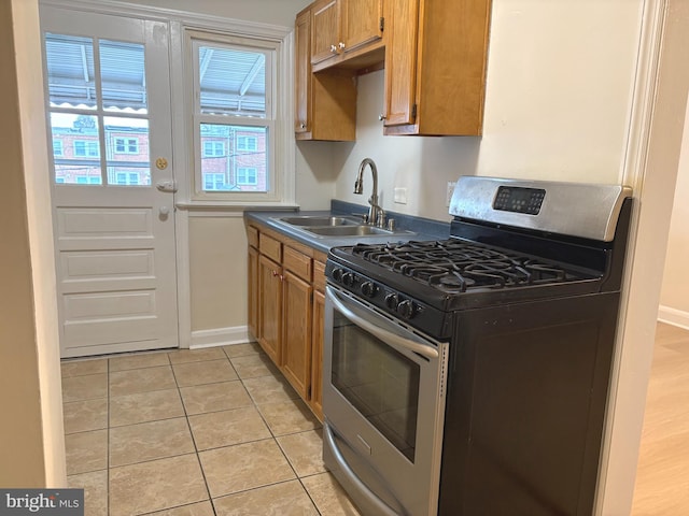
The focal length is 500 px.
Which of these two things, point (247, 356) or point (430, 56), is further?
point (247, 356)

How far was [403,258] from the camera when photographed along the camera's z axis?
1.69 metres

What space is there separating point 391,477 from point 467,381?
0.47m

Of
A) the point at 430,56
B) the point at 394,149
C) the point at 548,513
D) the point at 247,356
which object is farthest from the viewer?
the point at 247,356

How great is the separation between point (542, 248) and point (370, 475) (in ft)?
3.14

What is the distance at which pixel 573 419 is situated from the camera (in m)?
1.54

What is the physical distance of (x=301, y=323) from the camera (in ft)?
7.99

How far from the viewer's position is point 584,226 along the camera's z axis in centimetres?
151

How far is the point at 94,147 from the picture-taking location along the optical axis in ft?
9.88

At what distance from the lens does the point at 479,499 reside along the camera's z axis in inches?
55.4

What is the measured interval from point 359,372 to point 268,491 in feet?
2.06

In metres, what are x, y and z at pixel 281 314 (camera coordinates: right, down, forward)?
(-0.34, 0.31, 2.75)

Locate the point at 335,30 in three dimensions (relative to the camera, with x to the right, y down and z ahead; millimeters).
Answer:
(-49, -1213, 2682)

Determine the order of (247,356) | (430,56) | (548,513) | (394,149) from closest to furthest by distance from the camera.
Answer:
(548,513)
(430,56)
(394,149)
(247,356)

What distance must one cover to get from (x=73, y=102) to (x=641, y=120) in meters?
2.89

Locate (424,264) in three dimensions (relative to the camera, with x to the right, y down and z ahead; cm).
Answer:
(25, 2, 158)

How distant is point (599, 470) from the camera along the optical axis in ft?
5.45

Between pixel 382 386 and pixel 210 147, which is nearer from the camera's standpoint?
pixel 382 386

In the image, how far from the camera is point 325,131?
3.17m

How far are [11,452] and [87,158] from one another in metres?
2.66

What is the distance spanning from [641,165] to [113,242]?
285 centimetres

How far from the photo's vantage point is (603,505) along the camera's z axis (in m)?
1.67

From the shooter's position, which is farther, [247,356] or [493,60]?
[247,356]
